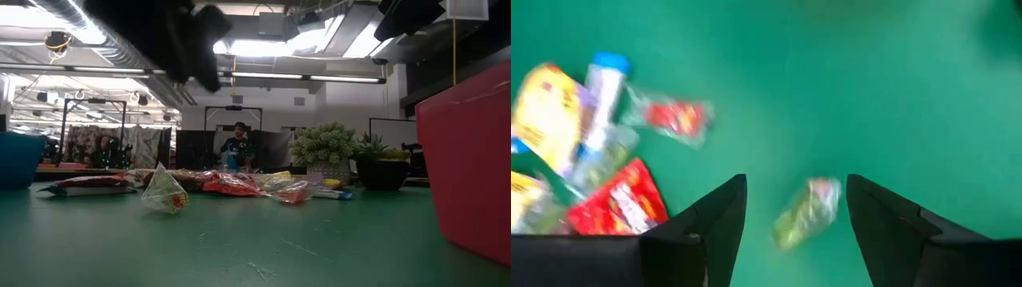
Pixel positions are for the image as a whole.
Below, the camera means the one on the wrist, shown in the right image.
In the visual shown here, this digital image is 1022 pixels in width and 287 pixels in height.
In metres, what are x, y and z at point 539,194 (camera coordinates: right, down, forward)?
(-0.202, 0.042, 0.225)

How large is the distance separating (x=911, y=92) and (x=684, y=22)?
19.5 cm

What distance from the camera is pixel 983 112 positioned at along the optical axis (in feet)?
0.58

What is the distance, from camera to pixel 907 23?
0.19 m

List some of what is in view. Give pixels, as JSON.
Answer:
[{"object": "lone clear-wrapped sweet", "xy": [806, 210]}]

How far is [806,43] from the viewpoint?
0.20 m

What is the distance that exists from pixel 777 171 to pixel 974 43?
0.17 meters

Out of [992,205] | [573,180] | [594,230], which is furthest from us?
[573,180]

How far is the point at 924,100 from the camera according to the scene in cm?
18.4

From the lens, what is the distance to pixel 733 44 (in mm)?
216

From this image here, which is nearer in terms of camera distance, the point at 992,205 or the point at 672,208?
the point at 992,205

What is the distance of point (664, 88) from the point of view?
222 millimetres

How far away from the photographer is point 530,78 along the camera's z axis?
0.23m

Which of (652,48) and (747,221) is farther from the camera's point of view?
(652,48)

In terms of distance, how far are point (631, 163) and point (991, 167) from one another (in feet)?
0.88

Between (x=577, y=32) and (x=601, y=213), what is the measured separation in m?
0.18

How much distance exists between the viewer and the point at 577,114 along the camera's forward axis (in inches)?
8.55

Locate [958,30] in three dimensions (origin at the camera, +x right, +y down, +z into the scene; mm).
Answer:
(138, -84, 186)
